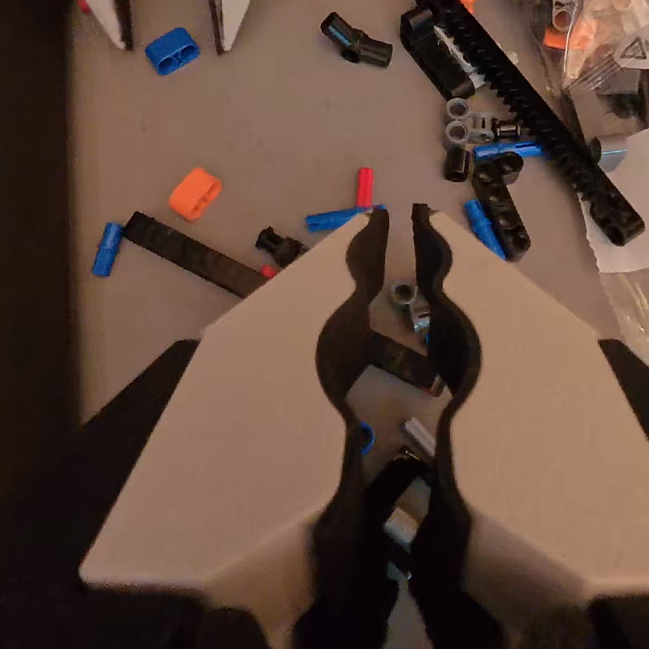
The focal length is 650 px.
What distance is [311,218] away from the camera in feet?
0.63

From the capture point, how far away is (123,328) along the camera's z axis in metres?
0.19

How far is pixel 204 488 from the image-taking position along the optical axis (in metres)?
0.08

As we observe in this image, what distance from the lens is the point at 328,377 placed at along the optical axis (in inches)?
3.56

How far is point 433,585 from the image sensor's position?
16.8 cm

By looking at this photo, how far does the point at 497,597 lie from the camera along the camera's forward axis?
7.3 centimetres

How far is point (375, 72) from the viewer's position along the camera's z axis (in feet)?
0.67

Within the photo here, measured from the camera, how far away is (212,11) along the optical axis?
0.650 ft

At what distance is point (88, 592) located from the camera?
0.222 ft
